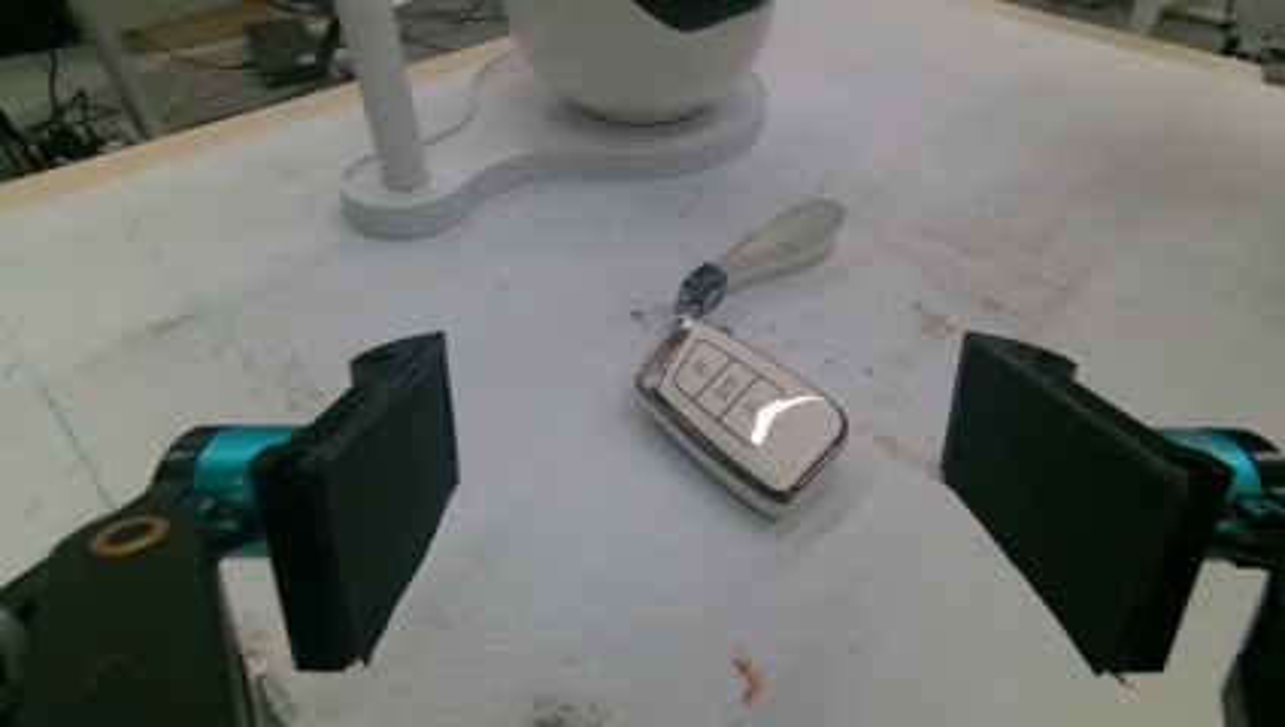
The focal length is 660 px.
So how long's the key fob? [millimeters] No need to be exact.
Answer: 63 millimetres
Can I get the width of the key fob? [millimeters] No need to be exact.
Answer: 40 millimetres
